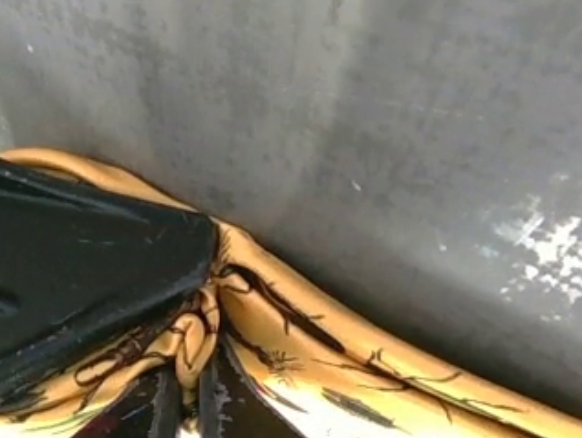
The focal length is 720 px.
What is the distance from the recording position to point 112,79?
109 millimetres

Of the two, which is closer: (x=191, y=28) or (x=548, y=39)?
(x=548, y=39)

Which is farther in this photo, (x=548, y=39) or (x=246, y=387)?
(x=246, y=387)

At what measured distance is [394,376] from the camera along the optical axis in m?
0.122

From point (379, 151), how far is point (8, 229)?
0.062 m

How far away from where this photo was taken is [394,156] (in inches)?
3.60

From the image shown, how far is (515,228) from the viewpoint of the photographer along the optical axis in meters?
0.091

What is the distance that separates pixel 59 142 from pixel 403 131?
0.075 meters

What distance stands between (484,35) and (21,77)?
0.275ft

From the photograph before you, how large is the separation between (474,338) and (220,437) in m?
0.047

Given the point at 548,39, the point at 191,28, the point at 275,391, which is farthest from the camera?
the point at 275,391

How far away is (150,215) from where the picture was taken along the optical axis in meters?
0.119

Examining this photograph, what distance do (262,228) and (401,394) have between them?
0.118 feet

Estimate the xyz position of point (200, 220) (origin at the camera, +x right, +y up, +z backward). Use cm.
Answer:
(-1.6, 0.0, -12.1)

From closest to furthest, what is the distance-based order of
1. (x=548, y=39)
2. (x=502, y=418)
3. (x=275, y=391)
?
1. (x=548, y=39)
2. (x=502, y=418)
3. (x=275, y=391)

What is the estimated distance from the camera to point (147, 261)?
0.116m

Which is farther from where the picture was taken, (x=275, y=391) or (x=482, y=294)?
(x=275, y=391)

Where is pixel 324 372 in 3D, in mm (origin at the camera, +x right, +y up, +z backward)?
(6, -27, -126)

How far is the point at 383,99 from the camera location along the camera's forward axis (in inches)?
3.33

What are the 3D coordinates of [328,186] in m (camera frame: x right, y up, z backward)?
(0.005, 0.005, -0.103)

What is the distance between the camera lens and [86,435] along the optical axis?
0.284 feet

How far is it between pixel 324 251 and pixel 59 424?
2.27 inches

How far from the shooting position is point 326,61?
84 mm
